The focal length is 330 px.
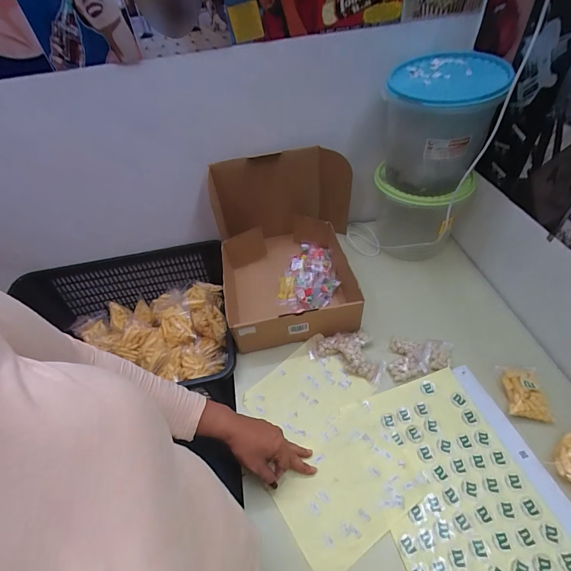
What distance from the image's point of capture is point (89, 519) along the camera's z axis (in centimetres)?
16.4

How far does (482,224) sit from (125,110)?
83.4cm

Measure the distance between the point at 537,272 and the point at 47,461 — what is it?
3.084 feet

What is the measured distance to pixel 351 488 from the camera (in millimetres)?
512

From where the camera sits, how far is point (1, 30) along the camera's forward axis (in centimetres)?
49.2

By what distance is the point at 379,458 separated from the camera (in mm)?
531

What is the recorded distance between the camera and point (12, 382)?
0.181m

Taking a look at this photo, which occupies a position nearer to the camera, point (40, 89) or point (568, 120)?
point (568, 120)

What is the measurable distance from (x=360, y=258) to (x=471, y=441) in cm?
48.1

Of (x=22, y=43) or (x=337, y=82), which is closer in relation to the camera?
(x=22, y=43)

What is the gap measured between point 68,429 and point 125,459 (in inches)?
1.44

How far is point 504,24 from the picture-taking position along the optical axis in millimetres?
614

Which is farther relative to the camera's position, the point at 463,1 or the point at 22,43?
the point at 463,1

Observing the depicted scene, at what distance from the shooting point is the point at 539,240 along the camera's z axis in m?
0.730

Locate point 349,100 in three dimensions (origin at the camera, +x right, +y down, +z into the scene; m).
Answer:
(0.188, -0.548, 0.971)

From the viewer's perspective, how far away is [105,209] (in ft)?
2.614

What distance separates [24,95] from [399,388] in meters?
0.855

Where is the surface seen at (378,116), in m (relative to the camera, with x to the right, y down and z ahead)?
(0.282, -0.514, 0.996)

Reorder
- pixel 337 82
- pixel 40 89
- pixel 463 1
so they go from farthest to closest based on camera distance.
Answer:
1. pixel 337 82
2. pixel 463 1
3. pixel 40 89

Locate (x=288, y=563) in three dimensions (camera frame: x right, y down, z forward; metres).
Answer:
(0.004, 0.394, 0.465)

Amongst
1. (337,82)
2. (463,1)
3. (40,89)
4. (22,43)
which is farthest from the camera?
(337,82)

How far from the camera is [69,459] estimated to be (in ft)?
0.563

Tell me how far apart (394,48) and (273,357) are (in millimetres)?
746
